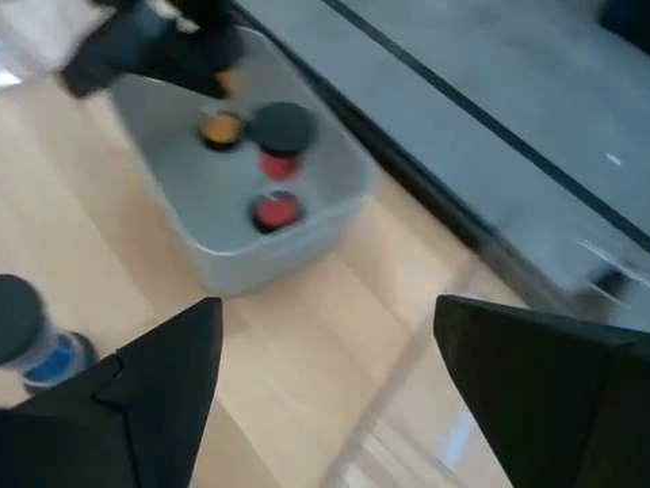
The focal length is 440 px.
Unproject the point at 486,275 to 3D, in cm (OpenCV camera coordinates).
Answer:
(13.6, 2.7, 38.2)

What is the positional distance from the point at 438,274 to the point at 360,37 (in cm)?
181.6

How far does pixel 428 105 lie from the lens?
5.878 ft

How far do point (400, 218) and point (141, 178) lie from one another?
0.227 meters

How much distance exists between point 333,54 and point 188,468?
1949mm

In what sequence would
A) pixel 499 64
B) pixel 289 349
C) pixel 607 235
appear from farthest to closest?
pixel 499 64, pixel 607 235, pixel 289 349

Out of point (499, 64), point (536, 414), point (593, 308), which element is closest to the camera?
point (536, 414)

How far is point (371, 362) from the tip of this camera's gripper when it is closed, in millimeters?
228

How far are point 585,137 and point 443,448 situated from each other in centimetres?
193.5

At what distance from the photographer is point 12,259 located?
1.021ft

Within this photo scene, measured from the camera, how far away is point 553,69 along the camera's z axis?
2068 millimetres

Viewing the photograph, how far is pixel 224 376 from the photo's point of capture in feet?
0.984

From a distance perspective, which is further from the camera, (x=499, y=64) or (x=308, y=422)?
(x=499, y=64)

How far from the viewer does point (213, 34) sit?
320 millimetres

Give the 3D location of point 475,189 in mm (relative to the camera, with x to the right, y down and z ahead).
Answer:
(533, -195, 1607)

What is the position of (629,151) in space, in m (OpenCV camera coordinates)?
(1.235, -0.378, 1.873)

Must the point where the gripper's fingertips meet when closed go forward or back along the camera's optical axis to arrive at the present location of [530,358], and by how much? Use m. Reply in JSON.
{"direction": "back", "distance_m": 0.035}

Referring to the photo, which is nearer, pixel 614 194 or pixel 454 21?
pixel 614 194

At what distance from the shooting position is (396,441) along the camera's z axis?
30.0cm

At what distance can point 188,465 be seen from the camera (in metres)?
0.081

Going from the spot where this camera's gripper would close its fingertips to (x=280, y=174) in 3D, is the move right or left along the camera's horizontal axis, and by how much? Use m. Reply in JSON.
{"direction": "left", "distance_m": 0.034}

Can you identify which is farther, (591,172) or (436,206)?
(591,172)

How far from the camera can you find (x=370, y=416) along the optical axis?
0.305 m

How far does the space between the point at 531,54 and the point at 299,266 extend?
2189mm

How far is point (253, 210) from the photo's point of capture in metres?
0.369

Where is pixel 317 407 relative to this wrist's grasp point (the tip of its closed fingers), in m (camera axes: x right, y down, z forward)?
(-0.008, 0.093, 0.192)

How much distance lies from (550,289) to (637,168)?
183.3 cm
